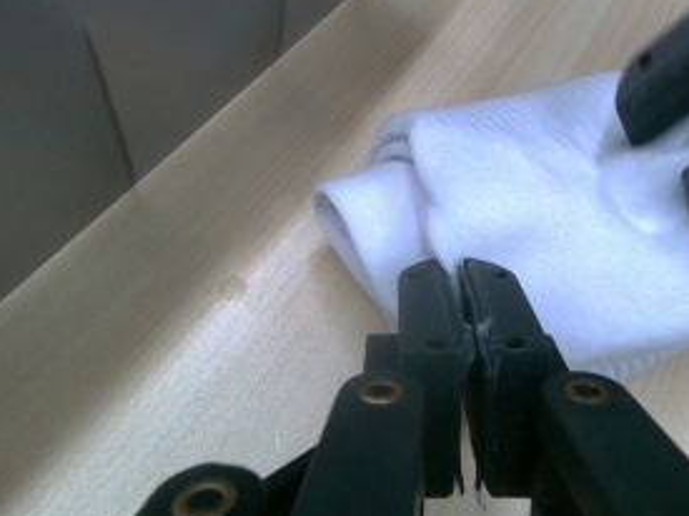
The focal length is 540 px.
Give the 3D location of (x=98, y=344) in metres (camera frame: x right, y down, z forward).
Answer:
(-0.052, 0.019, 0.121)

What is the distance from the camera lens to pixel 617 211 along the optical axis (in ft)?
0.375

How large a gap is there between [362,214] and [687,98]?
7.7 cm

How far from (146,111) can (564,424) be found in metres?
0.107

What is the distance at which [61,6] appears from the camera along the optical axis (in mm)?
88

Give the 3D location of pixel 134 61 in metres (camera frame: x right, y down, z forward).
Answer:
(-0.040, -0.038, 0.110)

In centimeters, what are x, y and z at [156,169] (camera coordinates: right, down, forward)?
(-4.7, -2.2, 14.3)

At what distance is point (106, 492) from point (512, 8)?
0.647 feet

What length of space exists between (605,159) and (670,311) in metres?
0.040

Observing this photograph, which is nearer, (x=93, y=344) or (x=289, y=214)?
(x=93, y=344)

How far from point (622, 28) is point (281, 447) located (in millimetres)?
198

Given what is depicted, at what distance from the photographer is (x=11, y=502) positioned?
0.105 meters

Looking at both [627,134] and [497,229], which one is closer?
[497,229]

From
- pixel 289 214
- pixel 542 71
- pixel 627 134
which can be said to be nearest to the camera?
pixel 627 134

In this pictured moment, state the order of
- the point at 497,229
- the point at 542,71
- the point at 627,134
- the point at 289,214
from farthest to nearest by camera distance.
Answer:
the point at 542,71 > the point at 289,214 > the point at 627,134 > the point at 497,229

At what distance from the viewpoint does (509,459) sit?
0.074 m

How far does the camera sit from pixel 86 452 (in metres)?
0.111

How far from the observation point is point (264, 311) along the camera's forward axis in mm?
129

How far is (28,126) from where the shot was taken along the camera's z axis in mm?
98

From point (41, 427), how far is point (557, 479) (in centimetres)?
9.8

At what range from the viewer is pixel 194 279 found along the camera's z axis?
131mm

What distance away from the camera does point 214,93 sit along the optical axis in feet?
0.475

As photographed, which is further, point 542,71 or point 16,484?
point 542,71
